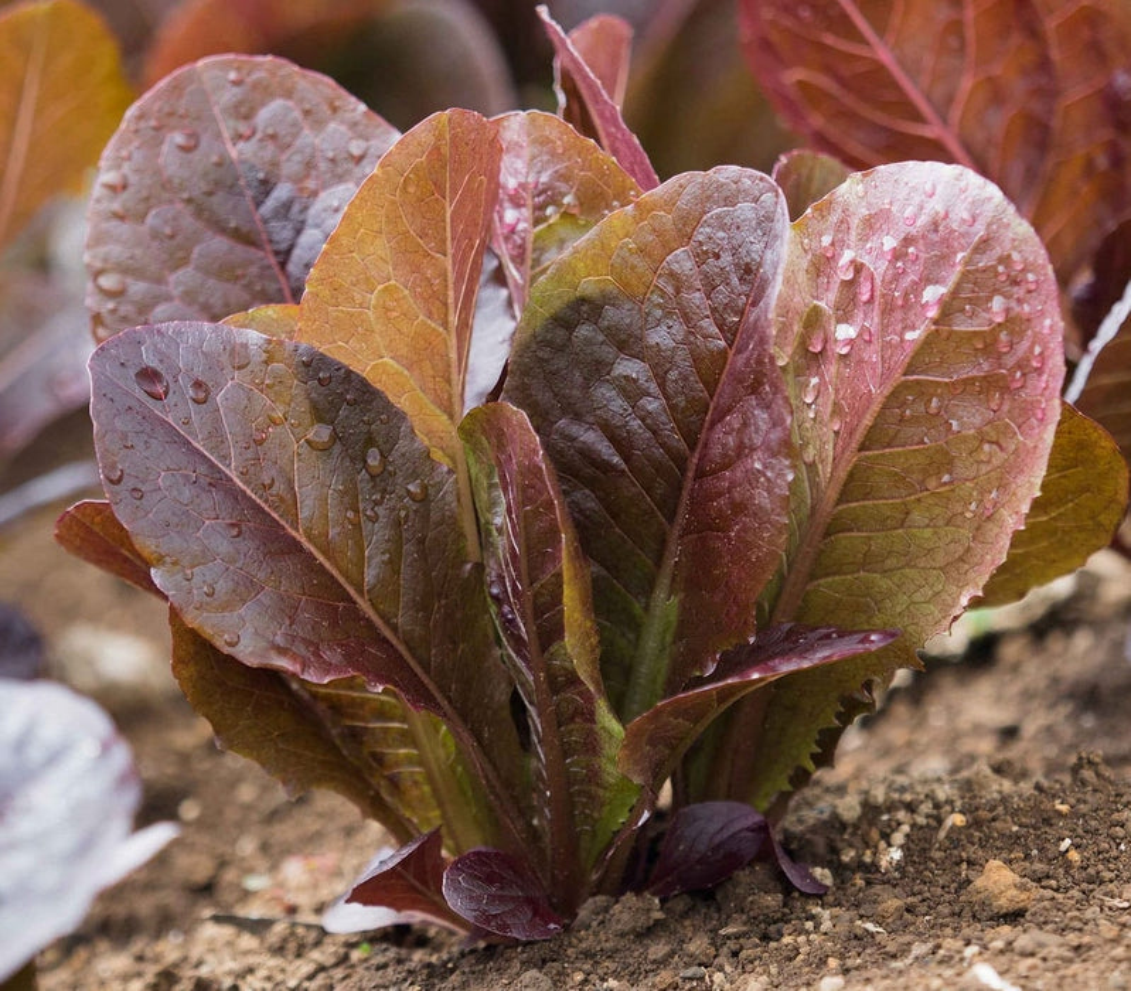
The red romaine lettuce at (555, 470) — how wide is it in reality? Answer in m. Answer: 0.191 meters.
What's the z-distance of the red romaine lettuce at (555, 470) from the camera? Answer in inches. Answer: 14.7 inches.
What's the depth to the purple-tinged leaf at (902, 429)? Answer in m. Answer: 0.359 meters.
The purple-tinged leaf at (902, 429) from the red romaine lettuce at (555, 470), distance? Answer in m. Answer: 0.066 meters.
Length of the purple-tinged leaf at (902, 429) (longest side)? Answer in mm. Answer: 123 millimeters.
